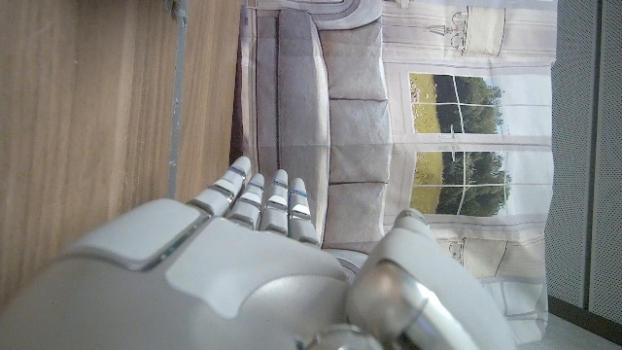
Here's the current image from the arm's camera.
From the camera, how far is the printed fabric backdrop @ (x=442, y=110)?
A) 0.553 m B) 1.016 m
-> A)
